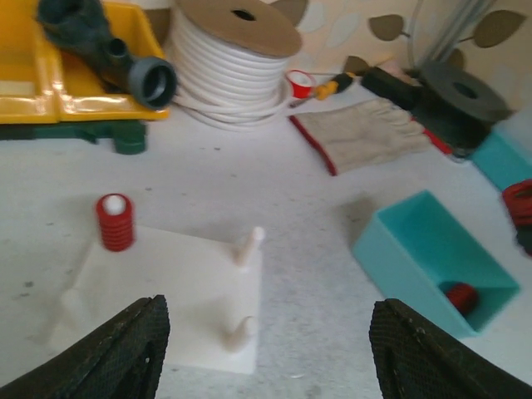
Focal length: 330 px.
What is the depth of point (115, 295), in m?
0.272
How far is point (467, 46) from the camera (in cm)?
68.7
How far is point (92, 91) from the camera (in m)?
0.391
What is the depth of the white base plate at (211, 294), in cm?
28.4
